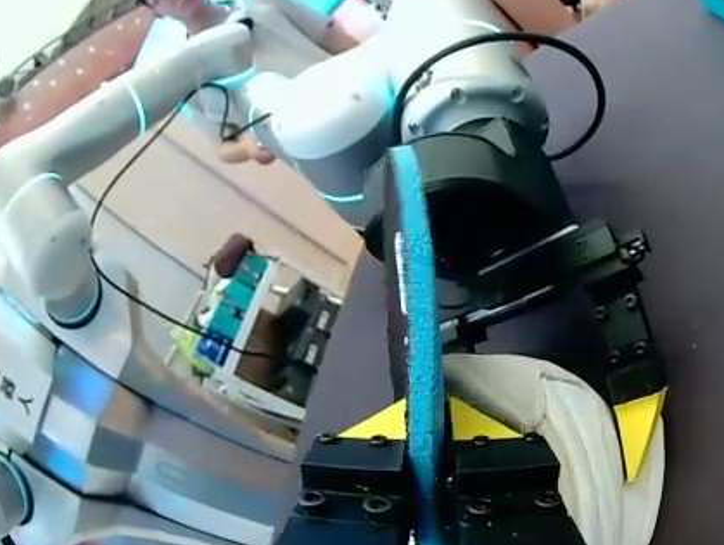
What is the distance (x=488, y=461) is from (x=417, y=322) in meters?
0.04

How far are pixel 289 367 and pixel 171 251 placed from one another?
4.597ft

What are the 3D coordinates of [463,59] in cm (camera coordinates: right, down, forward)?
(5.5, -12.7, 18.4)

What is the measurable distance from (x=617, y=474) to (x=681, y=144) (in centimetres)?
24.2

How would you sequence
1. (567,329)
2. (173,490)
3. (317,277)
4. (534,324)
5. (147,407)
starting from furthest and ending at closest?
(317,277)
(147,407)
(173,490)
(534,324)
(567,329)

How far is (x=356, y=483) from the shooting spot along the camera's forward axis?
75 millimetres

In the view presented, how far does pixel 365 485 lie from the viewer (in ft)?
0.24

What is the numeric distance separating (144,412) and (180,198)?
248.9 cm

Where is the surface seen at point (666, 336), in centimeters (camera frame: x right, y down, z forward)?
(16.1, 3.6, 14.3)

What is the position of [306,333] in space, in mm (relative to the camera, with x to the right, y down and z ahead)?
(-320, 340, 2040)

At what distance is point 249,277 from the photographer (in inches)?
76.76

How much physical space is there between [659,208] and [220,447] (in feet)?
2.70

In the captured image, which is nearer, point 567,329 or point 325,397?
point 567,329

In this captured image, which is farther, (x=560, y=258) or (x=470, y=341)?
(x=470, y=341)

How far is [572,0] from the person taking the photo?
1.96 meters

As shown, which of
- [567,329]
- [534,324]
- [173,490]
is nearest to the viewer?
[567,329]

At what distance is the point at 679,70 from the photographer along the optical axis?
0.20 metres

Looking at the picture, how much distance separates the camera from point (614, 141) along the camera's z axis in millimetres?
249

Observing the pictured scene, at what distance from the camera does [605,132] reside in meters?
0.26

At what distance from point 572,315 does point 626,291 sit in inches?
3.92

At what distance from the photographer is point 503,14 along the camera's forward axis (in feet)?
6.66

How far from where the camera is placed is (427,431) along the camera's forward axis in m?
0.08

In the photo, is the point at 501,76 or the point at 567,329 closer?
the point at 501,76
